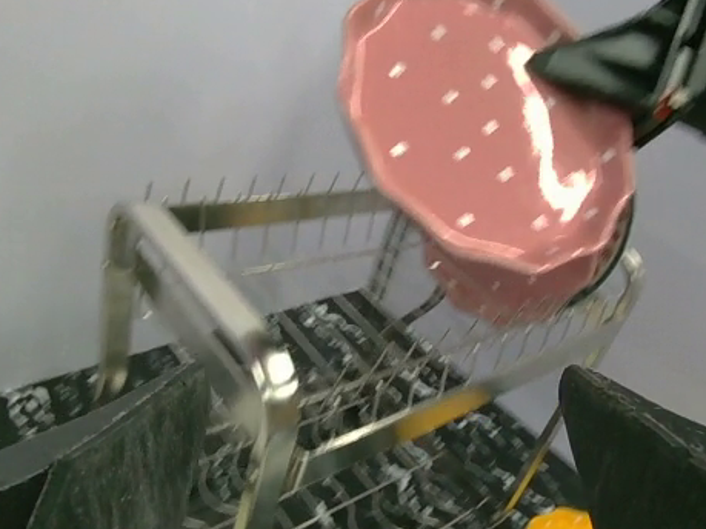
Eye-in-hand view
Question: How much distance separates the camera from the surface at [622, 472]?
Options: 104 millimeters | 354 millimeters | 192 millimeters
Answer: 104 millimeters

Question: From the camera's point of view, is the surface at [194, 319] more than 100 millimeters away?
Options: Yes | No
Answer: Yes

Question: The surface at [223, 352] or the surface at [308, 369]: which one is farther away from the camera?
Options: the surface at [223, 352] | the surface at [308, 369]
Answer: the surface at [308, 369]

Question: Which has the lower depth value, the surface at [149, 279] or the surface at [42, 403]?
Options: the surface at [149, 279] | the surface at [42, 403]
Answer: the surface at [149, 279]

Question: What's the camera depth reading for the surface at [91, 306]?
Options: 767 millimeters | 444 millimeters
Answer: 767 millimeters

